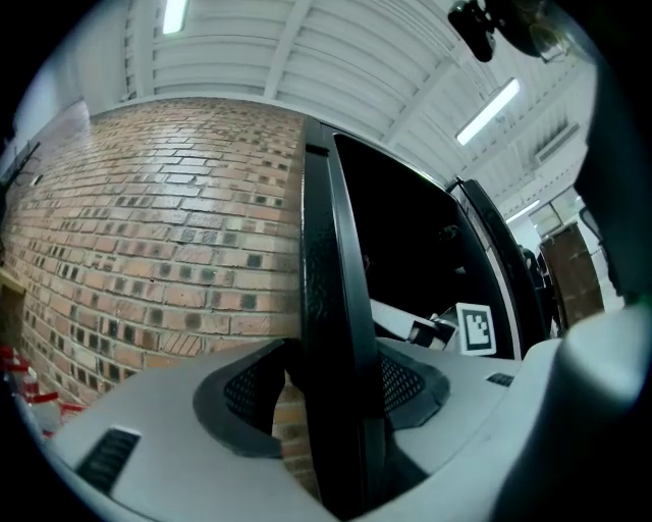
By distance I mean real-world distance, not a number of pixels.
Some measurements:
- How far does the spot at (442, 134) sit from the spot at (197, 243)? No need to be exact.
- 2826 mm
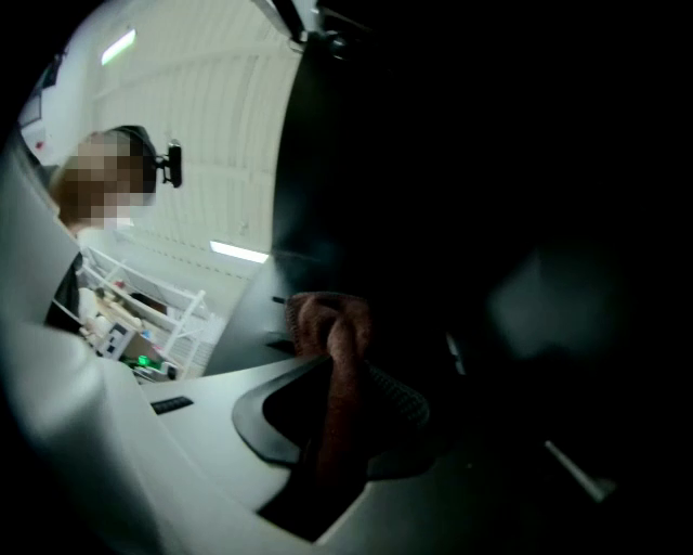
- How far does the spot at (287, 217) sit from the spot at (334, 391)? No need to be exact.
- 215 mm
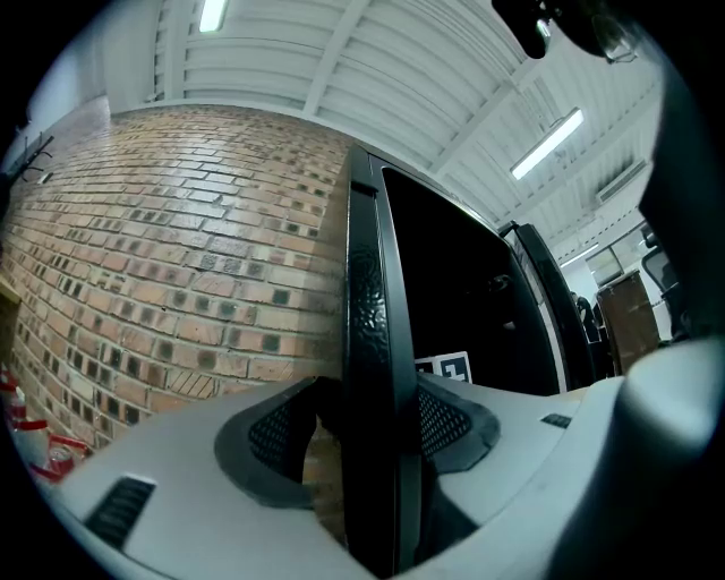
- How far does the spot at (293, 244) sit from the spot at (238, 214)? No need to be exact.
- 212 mm
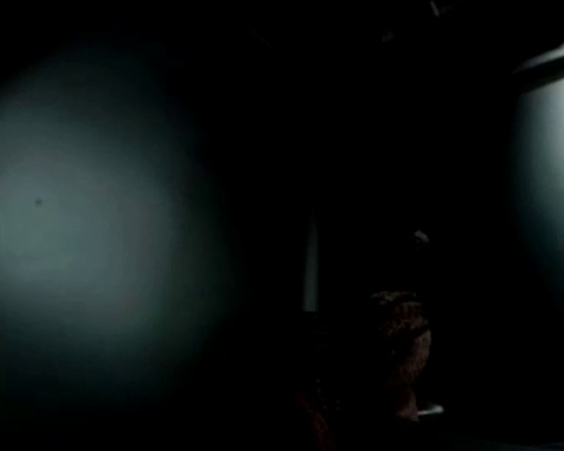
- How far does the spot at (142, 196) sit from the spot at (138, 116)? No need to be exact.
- 52 mm
